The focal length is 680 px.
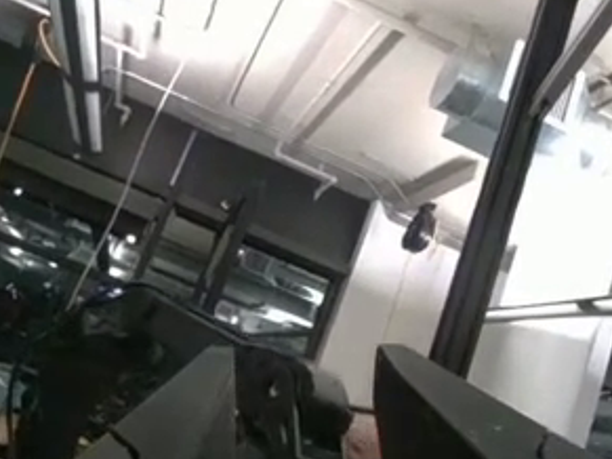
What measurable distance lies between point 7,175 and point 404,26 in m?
2.99

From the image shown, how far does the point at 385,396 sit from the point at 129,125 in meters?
5.18

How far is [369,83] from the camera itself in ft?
13.05

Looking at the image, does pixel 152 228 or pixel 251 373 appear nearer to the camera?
pixel 251 373

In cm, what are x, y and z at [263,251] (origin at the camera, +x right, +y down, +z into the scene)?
(-33.3, 17.2, 524.8)

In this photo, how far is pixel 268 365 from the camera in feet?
1.51

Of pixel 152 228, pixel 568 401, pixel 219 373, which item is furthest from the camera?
pixel 152 228

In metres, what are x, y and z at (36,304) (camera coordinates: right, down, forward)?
(-1.856, 0.513, 4.544)

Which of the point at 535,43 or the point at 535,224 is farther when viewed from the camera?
the point at 535,224

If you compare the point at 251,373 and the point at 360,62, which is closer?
the point at 251,373

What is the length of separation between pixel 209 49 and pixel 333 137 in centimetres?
105.6

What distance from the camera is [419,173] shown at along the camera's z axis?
479.1 cm

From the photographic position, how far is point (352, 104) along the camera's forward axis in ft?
13.97

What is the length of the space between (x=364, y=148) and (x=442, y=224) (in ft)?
2.80

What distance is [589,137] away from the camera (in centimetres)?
327.6

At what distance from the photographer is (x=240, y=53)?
13.562ft

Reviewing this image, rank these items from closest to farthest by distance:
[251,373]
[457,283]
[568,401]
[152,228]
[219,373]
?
[219,373] → [251,373] → [457,283] → [568,401] → [152,228]

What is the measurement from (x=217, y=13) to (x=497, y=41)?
5.007 feet

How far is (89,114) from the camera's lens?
133.47 inches

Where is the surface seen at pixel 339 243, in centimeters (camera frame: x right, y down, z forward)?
(24.7, 10.8, 528.2)

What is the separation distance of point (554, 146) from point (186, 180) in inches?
107.38

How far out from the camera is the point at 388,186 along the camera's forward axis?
5.05 m

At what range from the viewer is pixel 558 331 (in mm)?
4496
